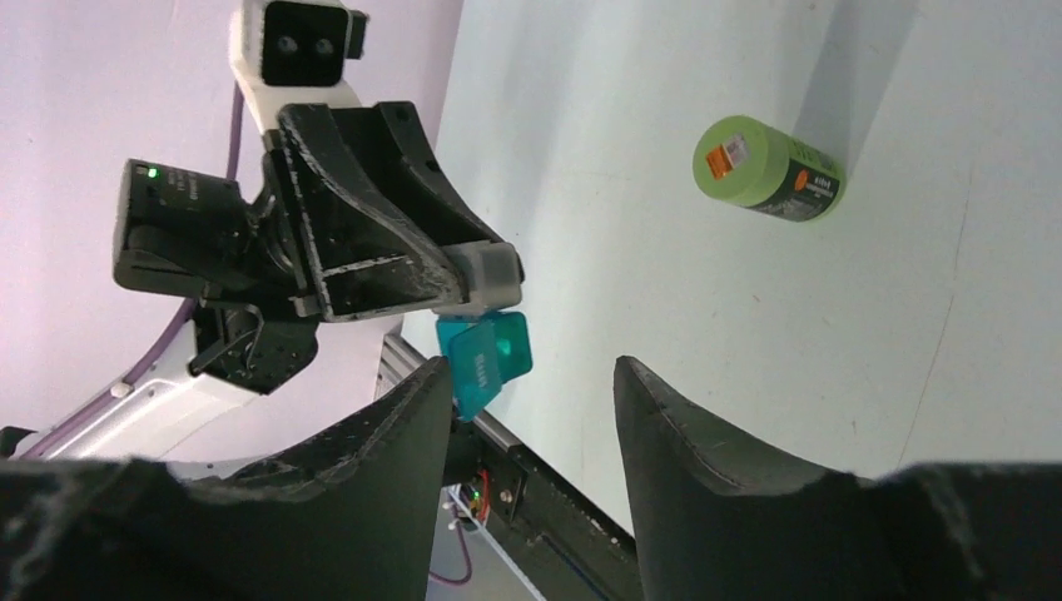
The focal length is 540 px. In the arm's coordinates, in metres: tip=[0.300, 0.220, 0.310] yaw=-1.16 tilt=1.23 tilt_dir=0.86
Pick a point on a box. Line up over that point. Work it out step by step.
Box: at (484, 356)
Spot straight below the gripper: (899, 369)
Gap right in the image ~ -0.054 m
Gap up in the image ~ 0.004 m
Image right, in the arm's axes = (cos(yaw), sin(yaw)) = (cos(-1.16), sin(-1.16)) = (0.399, -0.917)
Image up, in the arm's axes = (-sin(yaw), cos(yaw)) = (0.917, 0.399)
Move = gap right * image right + gap up * image up = -0.054 * (0.399, -0.917) + 0.004 * (0.917, 0.399) = (-0.018, 0.051) m
New position = tip + move = (0.300, 0.220) + (-0.018, 0.051) = (0.282, 0.271) m
Length of the move = sqrt((-0.018)**2 + 0.051**2) = 0.054 m
Already lined up (within 0.02 m)? 0.054 >= 0.02, so no
